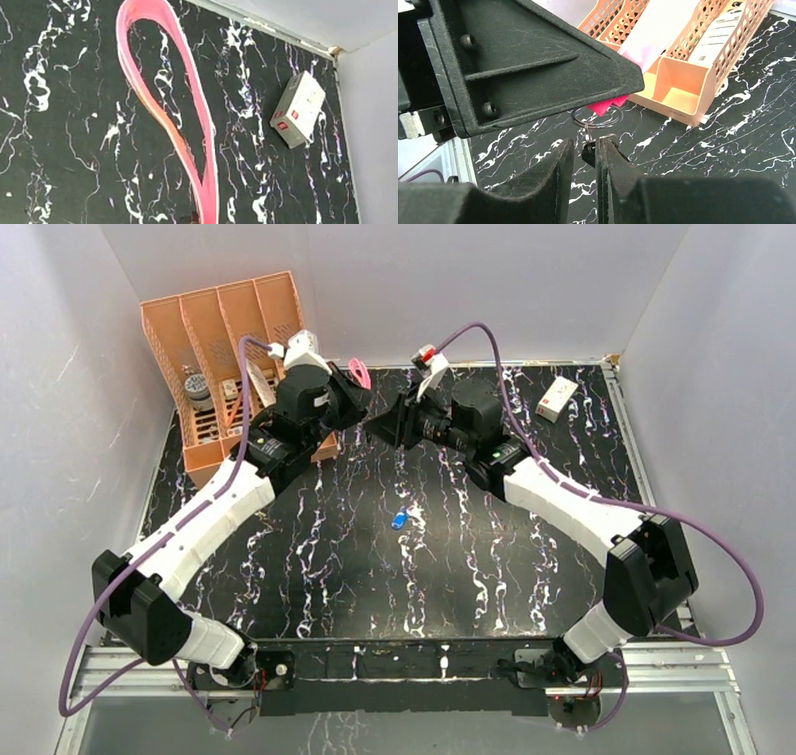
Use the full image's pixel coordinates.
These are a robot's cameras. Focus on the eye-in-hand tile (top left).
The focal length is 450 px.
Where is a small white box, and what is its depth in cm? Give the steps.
Location: (298, 111)
Endpoints: (280, 101), (317, 118)
Span in the image = √((317 − 280)² + (118 − 101)²) = 41 px
Real span ≈ 6.5 cm
Depth = focal length × real span ÷ span in the image = 450 × 6.5 ÷ 41 = 71.3 cm
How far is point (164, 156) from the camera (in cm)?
52.9
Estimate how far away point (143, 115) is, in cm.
52.3
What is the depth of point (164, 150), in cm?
53.1
